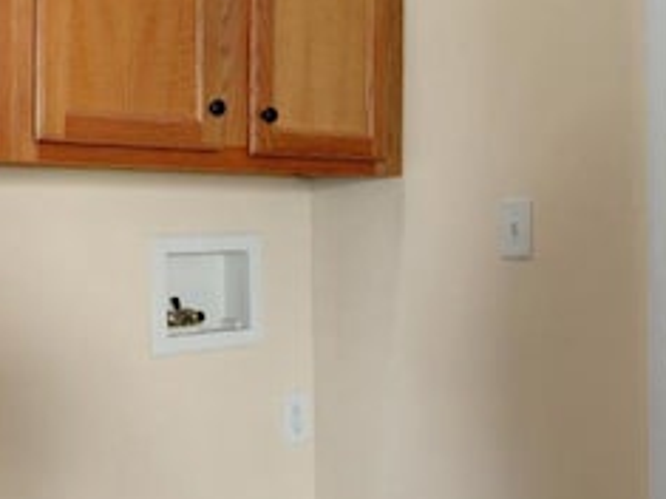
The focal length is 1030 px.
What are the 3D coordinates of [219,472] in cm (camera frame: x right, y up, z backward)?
(-25, -51, -245)

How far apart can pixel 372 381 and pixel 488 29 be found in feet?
2.86

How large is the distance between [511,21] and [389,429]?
99 centimetres

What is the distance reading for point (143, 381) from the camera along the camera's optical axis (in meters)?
2.32

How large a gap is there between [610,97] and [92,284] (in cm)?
112

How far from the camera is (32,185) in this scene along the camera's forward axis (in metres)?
2.16

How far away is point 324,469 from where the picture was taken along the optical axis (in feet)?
8.59

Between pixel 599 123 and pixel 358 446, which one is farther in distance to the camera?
pixel 358 446

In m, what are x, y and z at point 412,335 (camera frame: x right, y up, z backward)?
(0.19, -0.20, -2.38)

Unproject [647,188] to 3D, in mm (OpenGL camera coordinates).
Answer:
(601, 117, -1902)

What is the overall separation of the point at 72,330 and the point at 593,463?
3.57ft

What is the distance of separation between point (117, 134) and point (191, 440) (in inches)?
31.5

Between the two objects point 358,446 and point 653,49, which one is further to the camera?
point 358,446

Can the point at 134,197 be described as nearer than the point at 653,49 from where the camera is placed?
No

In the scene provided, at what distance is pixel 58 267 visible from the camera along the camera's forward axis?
2.19m

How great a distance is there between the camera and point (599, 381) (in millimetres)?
2010

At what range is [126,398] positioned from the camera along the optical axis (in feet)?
7.52

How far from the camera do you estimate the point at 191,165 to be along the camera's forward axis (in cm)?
203

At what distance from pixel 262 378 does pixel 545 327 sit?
750mm

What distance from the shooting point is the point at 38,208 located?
2164mm

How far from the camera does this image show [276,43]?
6.94ft
